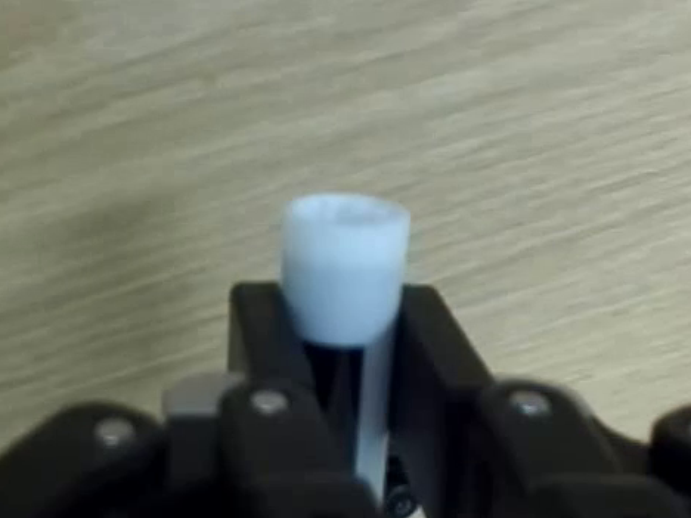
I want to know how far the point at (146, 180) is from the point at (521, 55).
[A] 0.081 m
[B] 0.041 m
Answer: A
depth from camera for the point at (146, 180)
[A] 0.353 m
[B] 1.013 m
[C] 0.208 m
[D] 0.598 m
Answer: C
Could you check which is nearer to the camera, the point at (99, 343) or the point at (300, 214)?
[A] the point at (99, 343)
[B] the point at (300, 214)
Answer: B
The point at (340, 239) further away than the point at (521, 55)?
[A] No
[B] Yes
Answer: A
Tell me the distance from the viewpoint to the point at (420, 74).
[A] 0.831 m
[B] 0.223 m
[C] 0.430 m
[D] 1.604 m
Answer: B
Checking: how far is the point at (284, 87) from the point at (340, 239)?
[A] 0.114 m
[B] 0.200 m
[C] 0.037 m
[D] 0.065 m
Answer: D
